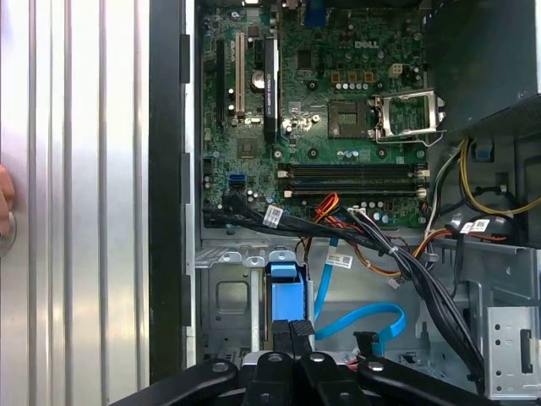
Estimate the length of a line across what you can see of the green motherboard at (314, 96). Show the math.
True size ≈ 20.3 cm
Opposite edges: (314, 26), (314, 209)
Size in pixels = 209 − 26 = 183 px
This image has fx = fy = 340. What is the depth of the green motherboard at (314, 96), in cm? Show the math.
Depth = focal length × true size ÷ size in pixels = 340 × 20.3 ÷ 183 = 37.7 cm
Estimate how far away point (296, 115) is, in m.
0.366
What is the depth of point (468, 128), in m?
0.314
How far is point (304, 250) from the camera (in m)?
0.318
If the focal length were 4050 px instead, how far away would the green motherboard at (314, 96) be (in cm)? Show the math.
Depth = focal length × true size ÷ size in pixels = 4050 × 20.3 ÷ 183 = 449.3 cm
